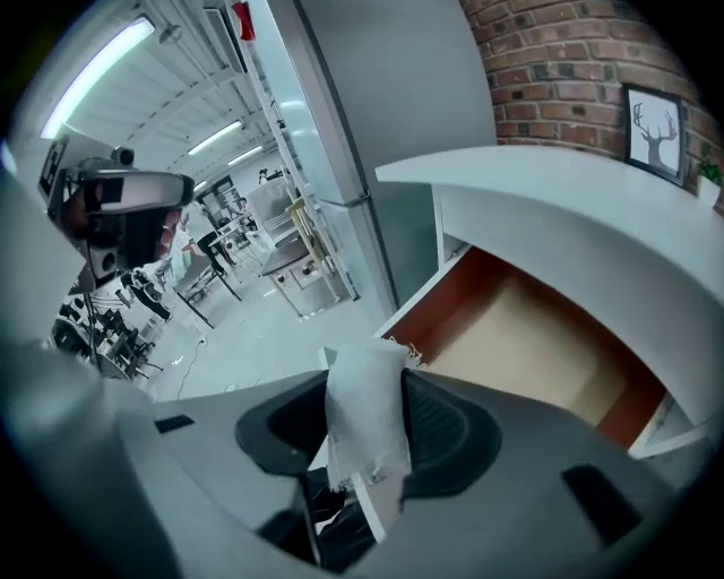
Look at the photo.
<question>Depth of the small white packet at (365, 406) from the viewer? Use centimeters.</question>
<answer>About 8 cm.</answer>
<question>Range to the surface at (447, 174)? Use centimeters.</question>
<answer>About 9 cm.</answer>
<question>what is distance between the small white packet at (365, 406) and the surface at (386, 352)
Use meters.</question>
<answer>About 0.03 m.</answer>
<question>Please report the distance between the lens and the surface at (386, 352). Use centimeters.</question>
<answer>About 10 cm.</answer>
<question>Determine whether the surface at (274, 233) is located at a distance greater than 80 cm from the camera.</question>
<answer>Yes.</answer>
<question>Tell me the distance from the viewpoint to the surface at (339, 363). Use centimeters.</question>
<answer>About 10 cm.</answer>
